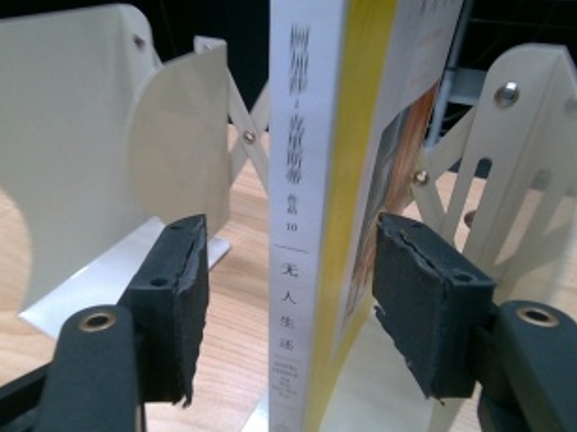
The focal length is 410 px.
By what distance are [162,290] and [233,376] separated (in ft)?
0.601

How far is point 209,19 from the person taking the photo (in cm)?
131.1

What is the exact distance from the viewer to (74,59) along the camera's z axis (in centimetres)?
24.3

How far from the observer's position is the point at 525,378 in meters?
0.057

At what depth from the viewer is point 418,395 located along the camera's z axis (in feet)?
0.748

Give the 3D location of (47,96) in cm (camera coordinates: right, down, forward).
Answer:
(-14.4, -7.2, 23.4)

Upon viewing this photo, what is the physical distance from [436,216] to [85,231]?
0.239 meters

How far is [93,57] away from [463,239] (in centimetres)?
31.1

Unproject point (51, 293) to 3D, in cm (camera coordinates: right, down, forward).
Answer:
(-16.6, 5.5, 27.4)

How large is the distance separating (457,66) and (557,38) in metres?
0.332

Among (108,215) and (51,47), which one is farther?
(108,215)

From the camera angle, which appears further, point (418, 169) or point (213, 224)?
point (213, 224)

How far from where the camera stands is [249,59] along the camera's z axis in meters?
1.370

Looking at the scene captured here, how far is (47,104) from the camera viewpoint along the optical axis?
23.5 centimetres

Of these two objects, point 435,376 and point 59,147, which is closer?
point 435,376

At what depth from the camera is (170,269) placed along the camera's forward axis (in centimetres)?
7.5

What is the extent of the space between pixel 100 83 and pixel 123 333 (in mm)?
252

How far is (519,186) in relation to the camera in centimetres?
20.5

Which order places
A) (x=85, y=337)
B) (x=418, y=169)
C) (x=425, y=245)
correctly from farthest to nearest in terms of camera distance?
(x=418, y=169)
(x=425, y=245)
(x=85, y=337)

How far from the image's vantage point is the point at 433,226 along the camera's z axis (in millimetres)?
247

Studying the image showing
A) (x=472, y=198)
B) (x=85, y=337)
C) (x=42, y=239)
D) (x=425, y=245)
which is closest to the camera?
(x=85, y=337)

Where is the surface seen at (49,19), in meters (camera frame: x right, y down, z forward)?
(-0.136, -0.112, 0.223)

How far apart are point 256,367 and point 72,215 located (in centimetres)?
16.4
